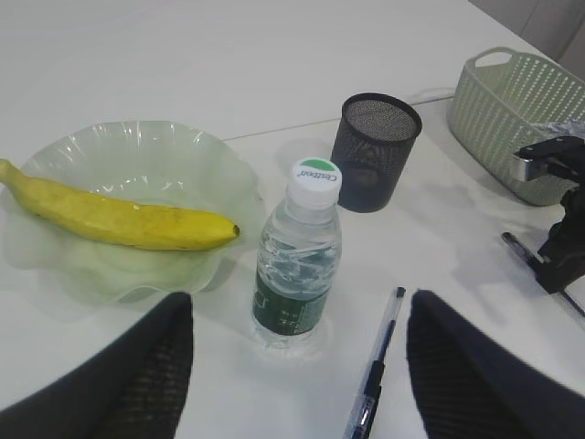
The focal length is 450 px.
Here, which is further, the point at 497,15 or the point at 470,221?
the point at 497,15

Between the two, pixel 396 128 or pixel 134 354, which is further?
pixel 396 128

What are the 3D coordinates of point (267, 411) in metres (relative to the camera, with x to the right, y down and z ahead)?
(-0.020, 0.158, 0.346)

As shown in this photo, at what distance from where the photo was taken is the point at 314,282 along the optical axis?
1.022 feet

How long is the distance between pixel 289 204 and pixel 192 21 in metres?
0.596

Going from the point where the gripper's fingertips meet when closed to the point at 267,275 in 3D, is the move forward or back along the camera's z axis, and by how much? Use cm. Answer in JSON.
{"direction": "forward", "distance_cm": 19.9}

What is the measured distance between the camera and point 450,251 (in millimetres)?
487

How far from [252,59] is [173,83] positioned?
14.1 cm

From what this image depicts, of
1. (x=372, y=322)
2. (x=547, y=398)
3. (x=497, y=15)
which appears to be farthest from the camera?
(x=497, y=15)

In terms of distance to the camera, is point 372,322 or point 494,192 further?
point 494,192

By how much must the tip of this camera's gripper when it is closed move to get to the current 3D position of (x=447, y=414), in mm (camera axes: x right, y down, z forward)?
(30, 12, -26)

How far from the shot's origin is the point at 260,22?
79.7cm

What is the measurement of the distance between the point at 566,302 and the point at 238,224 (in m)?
0.342

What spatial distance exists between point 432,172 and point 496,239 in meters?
0.117

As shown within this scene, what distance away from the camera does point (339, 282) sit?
0.439 metres

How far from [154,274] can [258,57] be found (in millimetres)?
431

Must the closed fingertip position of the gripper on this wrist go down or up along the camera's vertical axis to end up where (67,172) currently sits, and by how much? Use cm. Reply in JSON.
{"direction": "up", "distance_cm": 6.3}

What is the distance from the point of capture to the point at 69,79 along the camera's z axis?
60.3 cm

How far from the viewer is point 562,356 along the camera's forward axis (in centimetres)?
41.8

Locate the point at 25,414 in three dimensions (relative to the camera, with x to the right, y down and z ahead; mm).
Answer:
(-40, 31, 67)

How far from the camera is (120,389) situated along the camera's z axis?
75 millimetres

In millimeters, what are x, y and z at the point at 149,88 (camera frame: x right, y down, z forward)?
(-196, -159, 616)

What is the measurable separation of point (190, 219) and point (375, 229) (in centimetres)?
20.4

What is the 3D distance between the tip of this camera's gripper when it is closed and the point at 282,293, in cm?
20.1

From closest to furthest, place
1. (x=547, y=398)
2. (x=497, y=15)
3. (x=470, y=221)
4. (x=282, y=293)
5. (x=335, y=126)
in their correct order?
(x=547, y=398) → (x=282, y=293) → (x=470, y=221) → (x=335, y=126) → (x=497, y=15)

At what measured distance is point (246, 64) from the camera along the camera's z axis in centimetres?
69.5

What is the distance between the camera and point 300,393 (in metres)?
0.359
